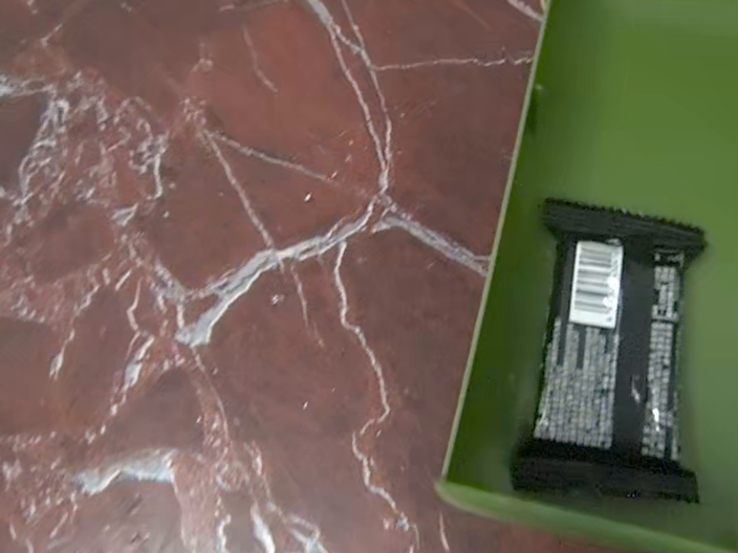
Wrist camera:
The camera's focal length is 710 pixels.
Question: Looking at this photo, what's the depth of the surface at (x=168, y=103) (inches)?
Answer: 11.2 in.

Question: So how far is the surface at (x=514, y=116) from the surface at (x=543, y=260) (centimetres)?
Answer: 6.1 cm.

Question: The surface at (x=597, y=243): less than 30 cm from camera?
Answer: Yep.

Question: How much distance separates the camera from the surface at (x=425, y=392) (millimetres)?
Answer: 241 mm.

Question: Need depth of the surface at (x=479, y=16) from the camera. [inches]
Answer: 10.8 in.

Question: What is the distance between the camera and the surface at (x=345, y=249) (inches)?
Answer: 10.2 in.

